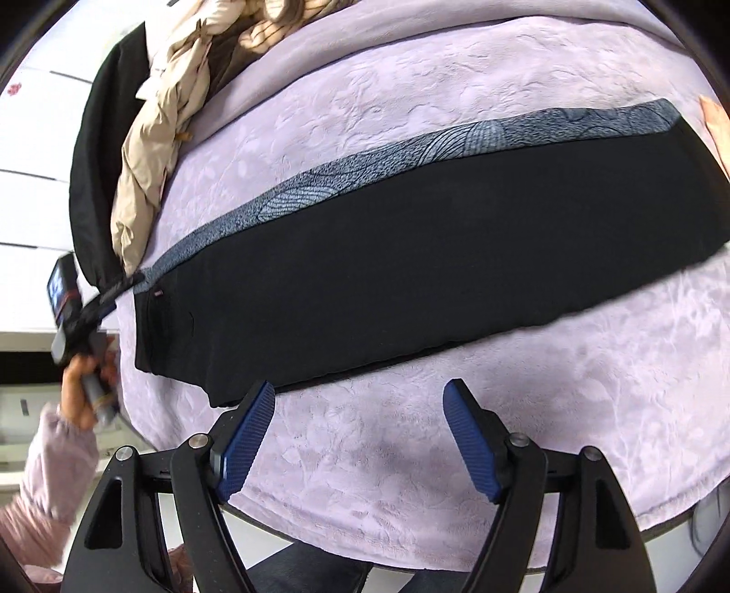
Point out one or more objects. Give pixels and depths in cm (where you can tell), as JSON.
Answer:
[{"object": "grey patterned side band", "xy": [411, 151]}, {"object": "lilac cover", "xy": [456, 479], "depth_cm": 17.5}]

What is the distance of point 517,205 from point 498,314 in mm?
78

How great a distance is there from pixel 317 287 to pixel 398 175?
11.0 centimetres

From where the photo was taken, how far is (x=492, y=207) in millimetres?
169

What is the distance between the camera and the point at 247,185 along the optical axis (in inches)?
11.48

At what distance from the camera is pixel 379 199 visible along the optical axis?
20.5cm

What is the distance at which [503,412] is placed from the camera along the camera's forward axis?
16.6cm

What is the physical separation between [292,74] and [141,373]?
56.1cm

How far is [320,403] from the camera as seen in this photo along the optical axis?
8.96 inches

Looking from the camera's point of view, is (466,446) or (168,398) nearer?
(466,446)

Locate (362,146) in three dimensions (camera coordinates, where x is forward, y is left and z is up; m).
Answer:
(0.227, -0.003, 0.152)

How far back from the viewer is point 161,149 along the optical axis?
0.32 metres

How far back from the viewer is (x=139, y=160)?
0.30 meters

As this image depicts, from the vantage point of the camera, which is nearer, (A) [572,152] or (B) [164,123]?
(A) [572,152]

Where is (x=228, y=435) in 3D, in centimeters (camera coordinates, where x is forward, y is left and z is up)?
(7.7, 4.2, -4.0)

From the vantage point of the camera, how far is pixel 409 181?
0.642 feet

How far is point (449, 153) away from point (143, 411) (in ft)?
2.06

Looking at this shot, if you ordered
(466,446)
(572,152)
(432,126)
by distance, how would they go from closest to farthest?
(466,446) → (572,152) → (432,126)
